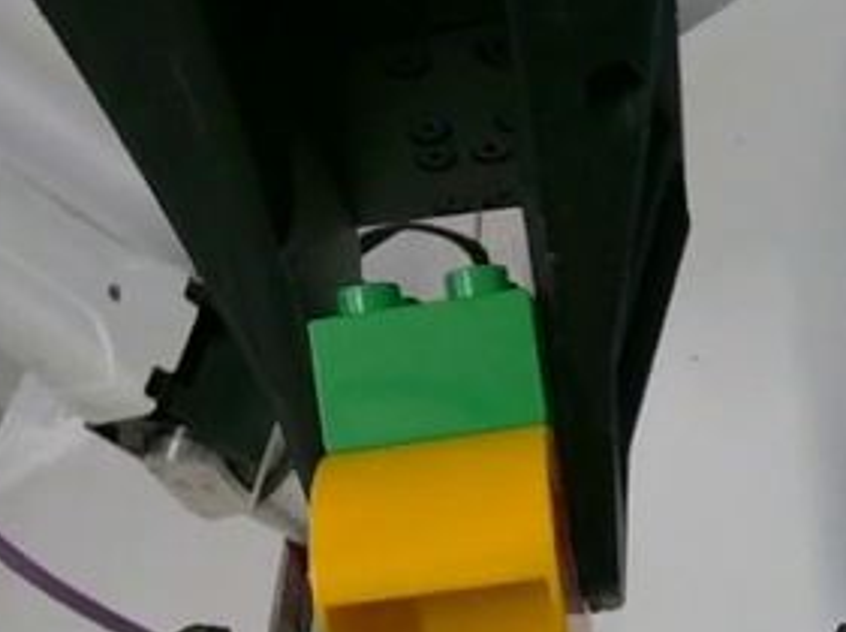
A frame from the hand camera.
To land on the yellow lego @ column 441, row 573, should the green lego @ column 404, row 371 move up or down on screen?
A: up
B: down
B
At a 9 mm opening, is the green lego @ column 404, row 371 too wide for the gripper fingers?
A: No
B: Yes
B
